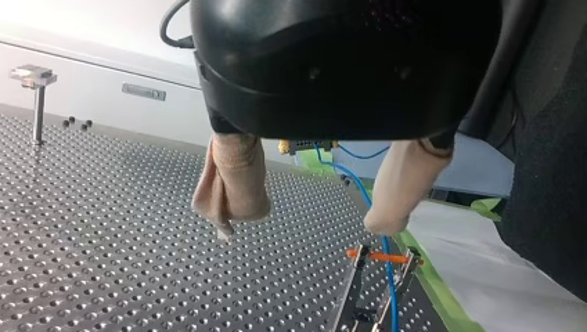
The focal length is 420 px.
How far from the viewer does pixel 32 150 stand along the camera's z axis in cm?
60.3

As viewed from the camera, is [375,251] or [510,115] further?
[510,115]

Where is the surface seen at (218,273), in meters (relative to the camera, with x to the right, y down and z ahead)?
(-0.084, 0.099, 0.443)

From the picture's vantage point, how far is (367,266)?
545 mm

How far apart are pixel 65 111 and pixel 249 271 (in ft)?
3.132

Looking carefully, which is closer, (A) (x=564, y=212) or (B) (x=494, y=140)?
(A) (x=564, y=212)

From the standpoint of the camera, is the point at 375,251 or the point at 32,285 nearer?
the point at 32,285

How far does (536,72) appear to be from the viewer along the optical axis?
117.3 cm

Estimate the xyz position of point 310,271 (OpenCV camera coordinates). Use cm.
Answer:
(1.5, 10.9, 49.5)

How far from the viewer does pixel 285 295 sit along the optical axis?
438 mm

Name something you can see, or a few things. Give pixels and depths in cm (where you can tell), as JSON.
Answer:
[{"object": "T-topped post", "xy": [39, 115], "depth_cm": 62.1}, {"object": "clip post", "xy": [356, 278], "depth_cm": 21.1}, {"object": "cable", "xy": [392, 293]}]

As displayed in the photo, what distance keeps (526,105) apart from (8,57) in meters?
1.416

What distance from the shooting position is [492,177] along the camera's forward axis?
41.43 inches

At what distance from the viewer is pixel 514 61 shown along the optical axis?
4.110ft

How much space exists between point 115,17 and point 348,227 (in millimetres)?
1105

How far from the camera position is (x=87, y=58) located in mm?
1153

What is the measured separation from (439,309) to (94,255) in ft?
1.253

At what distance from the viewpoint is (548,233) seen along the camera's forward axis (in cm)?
78.2
